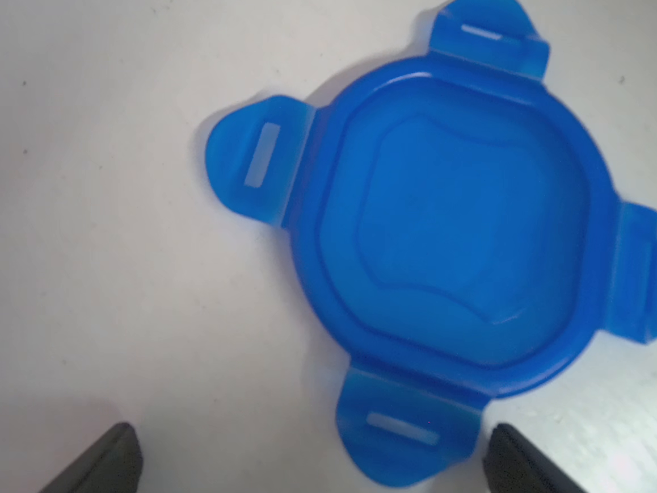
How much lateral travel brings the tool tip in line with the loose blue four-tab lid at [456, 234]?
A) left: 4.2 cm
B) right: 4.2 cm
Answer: B) right: 4.2 cm
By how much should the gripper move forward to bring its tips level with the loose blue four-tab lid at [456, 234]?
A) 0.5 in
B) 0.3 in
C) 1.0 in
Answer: C) 1.0 in
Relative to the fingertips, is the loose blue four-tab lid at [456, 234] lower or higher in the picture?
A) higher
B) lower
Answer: A) higher
